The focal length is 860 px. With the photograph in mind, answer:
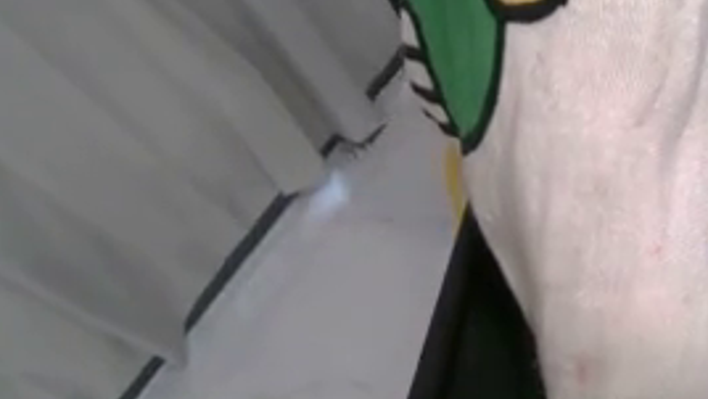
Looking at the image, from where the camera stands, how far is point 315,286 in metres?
1.544

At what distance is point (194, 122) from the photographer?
5.036ft

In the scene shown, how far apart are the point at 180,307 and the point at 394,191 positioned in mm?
435

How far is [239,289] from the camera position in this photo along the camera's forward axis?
5.323ft

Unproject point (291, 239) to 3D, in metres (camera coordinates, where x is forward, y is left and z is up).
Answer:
(1.642, 0.108, -0.075)

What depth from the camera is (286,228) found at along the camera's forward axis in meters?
1.658

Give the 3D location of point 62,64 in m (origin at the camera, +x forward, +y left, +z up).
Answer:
(1.356, 0.430, 0.203)

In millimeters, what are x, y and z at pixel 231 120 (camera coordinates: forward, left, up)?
(1551, 207, 139)

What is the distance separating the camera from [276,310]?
5.093 ft

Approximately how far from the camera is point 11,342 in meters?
1.425

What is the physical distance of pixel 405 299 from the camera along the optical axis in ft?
4.723

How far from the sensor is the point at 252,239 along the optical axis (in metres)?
1.657

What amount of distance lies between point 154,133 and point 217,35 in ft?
0.642

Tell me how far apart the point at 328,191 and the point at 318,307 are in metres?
0.254

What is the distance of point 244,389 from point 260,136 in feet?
1.460

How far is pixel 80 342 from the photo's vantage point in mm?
1493
